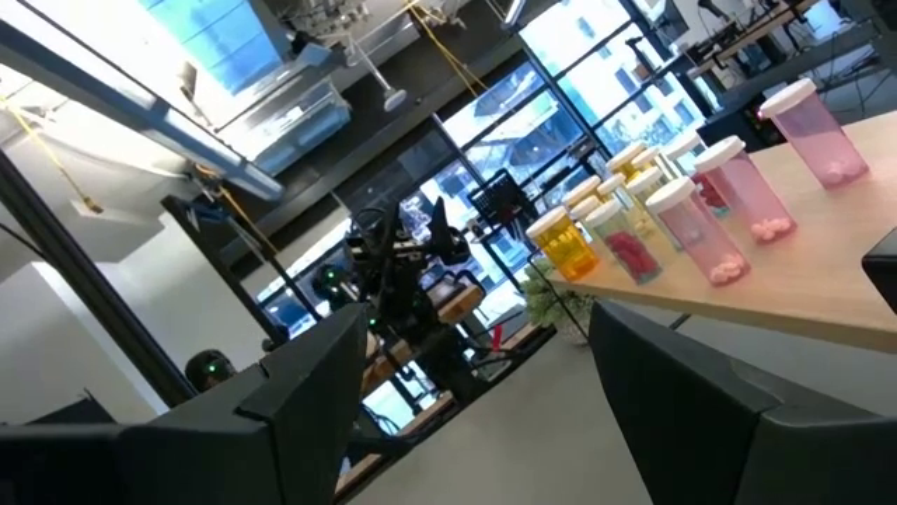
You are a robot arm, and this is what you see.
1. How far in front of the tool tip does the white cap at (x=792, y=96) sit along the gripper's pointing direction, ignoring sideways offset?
approximately 17.1 cm
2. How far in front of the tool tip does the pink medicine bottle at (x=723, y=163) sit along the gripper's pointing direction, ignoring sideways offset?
approximately 15.3 cm
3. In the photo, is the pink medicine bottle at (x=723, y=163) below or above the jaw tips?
above
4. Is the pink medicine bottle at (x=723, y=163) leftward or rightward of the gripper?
right
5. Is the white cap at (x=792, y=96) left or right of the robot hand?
right
